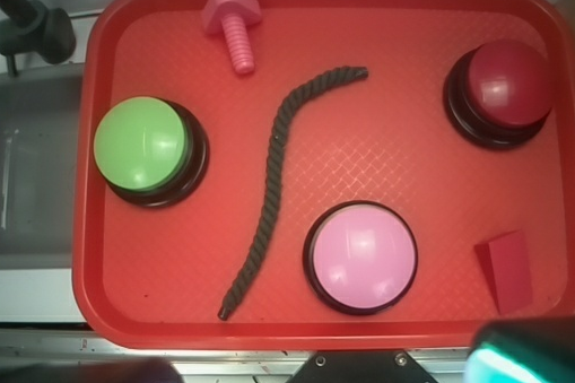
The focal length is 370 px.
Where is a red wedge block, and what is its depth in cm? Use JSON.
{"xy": [506, 270], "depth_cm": 28.1}
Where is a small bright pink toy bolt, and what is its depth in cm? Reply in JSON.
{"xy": [234, 25], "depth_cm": 28.3}
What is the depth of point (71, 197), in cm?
30.5
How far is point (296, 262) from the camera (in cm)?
29.3
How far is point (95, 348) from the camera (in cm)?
29.3
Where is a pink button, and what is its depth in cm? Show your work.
Pixel: (360, 258)
Edges: (360, 202), (360, 314)
Span in the image = 314 - 202 = 112 px
Real span ≈ 7.9 cm
Depth = focal length * real span / span in the image = 370 * 7.9 / 112 = 26.1 cm
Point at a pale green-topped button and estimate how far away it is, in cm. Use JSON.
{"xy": [147, 146], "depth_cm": 26.6}
